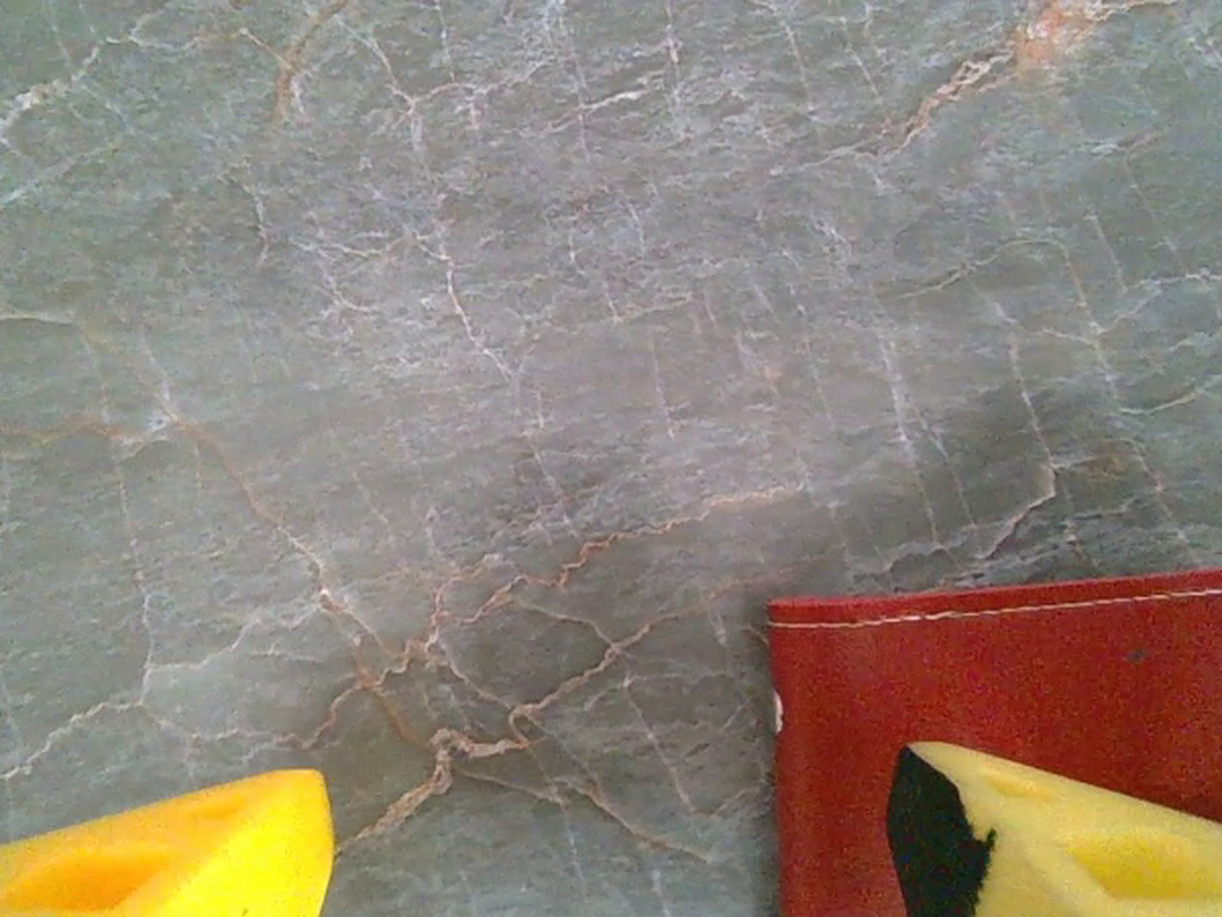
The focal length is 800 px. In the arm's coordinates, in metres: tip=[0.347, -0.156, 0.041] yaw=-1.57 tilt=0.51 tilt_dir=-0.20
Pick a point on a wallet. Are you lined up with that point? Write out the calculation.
Wallet: pixel (1119, 683)
Going straight down, the gripper lands at: (590, 725)
Offset right in the picture ~ 0.079 m
Offset up in the picture ~ 0.006 m
Picture right, in the arm's axes = (cos(yaw), sin(yaw)) = (cos(-1.57), sin(-1.57)) = (0.001, -1.000)
Picture up, in the arm's axes = (-sin(yaw), cos(yaw)) = (1.000, 0.001)
Move = offset right * picture right + offset up * picture up = 0.079 * (0.001, -1.000) + 0.006 * (1.000, 0.001) = (0.006, -0.079) m
Target = tip + move = (0.347, -0.156) + (0.006, -0.079) = (0.353, -0.235) m
Length of the move = sqrt(0.006**2 + (-0.079)**2) = 0.079 m
Lined up (within 0.02 m)? 0.079 >= 0.02, so no
